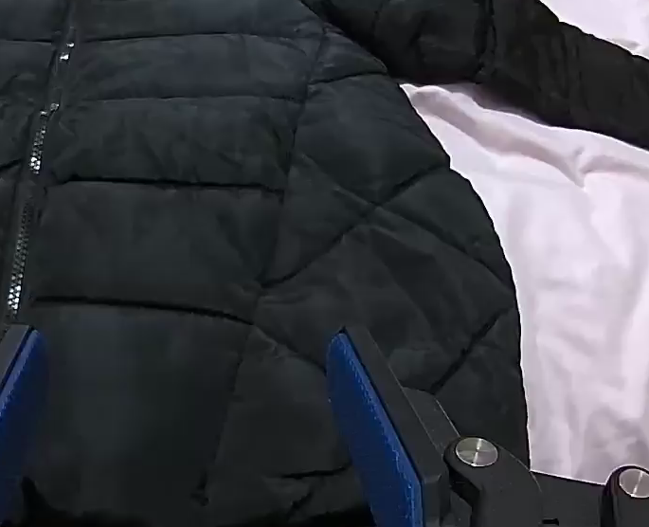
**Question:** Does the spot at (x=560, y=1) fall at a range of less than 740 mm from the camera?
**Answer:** Yes.

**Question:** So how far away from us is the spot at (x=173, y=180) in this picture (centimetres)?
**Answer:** 29.4 cm.

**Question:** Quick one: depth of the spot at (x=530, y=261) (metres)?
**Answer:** 0.344 m.

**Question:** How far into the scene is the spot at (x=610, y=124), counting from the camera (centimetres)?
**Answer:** 43.8 cm.

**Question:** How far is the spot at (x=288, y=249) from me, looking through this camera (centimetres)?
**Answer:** 28.6 cm.

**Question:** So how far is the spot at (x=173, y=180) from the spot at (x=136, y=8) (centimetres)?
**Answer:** 18.7 cm.

